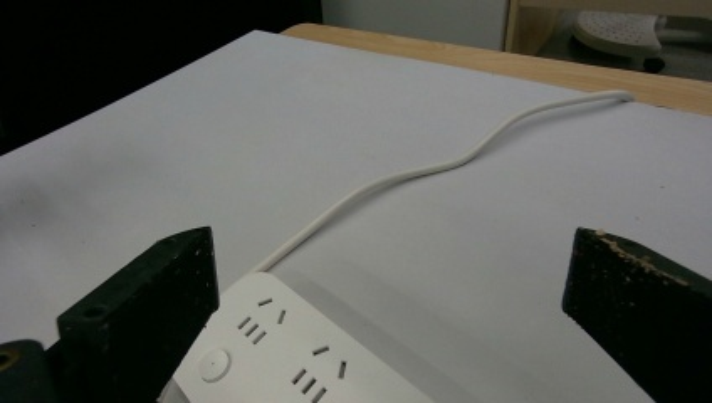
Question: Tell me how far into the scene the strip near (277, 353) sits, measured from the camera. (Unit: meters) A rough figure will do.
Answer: In this image, the depth of the strip near (277, 353) is roughly 0.17 meters.

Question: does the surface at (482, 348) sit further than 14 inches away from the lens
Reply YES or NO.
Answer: NO.

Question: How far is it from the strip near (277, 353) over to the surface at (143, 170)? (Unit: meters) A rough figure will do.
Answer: The estimated distance from the surface at (143, 170) to the strip near (277, 353) is 0.27 meters.

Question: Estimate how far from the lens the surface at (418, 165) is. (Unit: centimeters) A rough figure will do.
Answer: The camera sees the surface at (418, 165) at a depth of 29 centimeters.

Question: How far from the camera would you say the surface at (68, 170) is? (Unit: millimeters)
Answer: The surface at (68, 170) has a depth from the camera of 371 millimeters.

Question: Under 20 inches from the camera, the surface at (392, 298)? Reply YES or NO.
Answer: YES.

